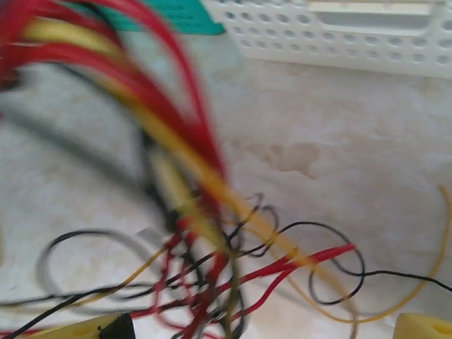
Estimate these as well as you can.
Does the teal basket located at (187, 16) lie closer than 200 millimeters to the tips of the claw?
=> no
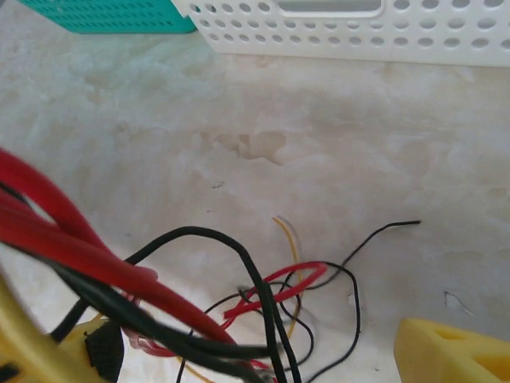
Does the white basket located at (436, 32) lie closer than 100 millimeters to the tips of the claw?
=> no
